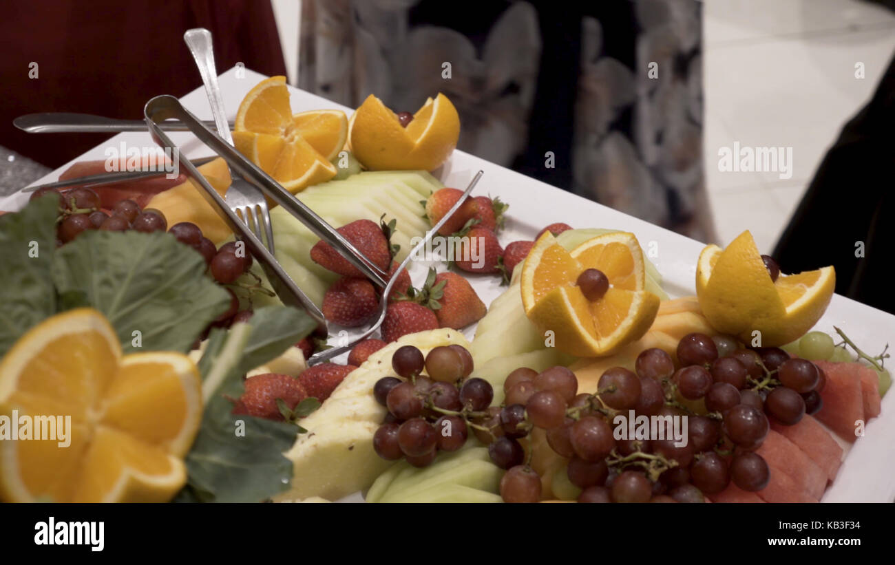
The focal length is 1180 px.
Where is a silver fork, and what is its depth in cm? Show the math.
Pixel: (239, 185)
Edge pixels: (193, 29), (271, 253)
Apparent size = √((271 − 193)² + (253 − 29)²) = 237 px
True size ≈ 16.0 cm
Distance from the camera = focal length × true size / apparent size = 1180 × 16.0 / 237 = 79.7 cm
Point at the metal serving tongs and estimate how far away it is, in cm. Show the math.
Pixel: (291, 205)
Edge pixels: (143, 111), (385, 304)
Apparent size = √((385 − 143)² + (304 − 111)²) = 310 px
True size ≈ 19.8 cm
Distance from the camera = focal length × true size / apparent size = 1180 × 19.8 / 310 = 75.4 cm
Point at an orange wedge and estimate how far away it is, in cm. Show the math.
Pixel: (759, 295)
Edge pixels: (697, 275), (822, 313)
Apparent size = √((822 − 697)² + (313 − 275)²) = 131 px
True size ≈ 7.5 cm
Distance from the camera = focal length × true size / apparent size = 1180 × 7.5 / 131 = 67.6 cm
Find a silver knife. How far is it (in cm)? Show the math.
Pixel: (86, 122)
Edge pixels: (12, 121), (231, 128)
Apparent size = √((231 − 12)² + (128 − 121)²) = 219 px
True size ≈ 15.7 cm
Distance from the camera = focal length × true size / apparent size = 1180 × 15.7 / 219 = 84.6 cm
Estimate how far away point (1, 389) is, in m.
0.465
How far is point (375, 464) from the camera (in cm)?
67.3
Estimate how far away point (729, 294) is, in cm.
67.1
